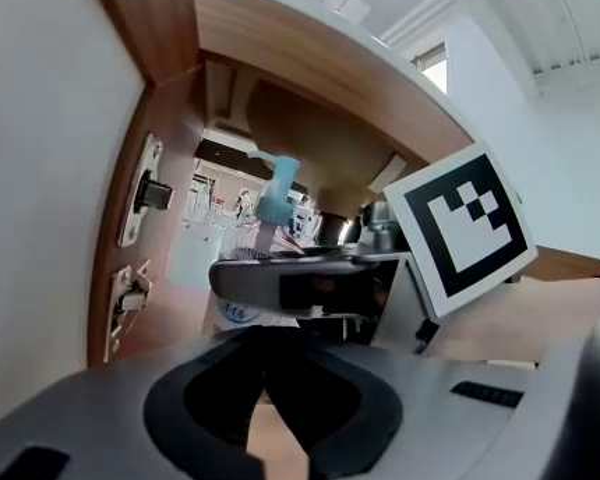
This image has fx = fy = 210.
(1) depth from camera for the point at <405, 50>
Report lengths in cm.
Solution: 325.2
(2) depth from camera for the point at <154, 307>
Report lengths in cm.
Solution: 22.9
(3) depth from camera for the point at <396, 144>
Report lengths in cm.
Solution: 17.1
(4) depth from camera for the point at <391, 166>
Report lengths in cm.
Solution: 26.9
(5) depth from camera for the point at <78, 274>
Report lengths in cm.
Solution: 5.8
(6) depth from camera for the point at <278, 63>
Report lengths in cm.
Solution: 11.5
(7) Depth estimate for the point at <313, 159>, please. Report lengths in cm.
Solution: 26.9
